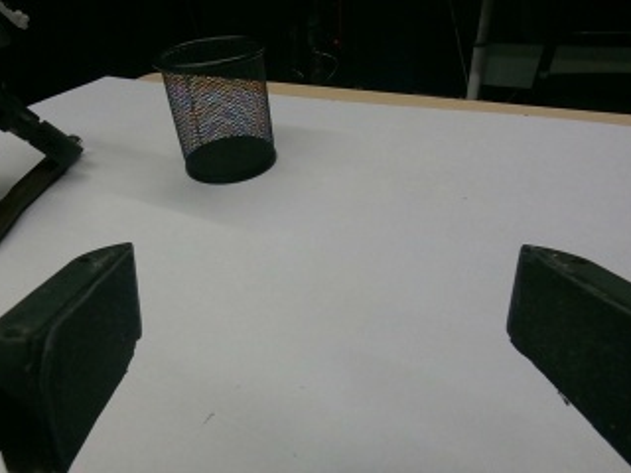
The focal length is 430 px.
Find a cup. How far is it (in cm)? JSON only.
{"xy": [211, 67], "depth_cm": 30.1}
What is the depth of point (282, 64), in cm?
180.8
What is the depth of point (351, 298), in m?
0.241
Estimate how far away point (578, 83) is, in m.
1.014
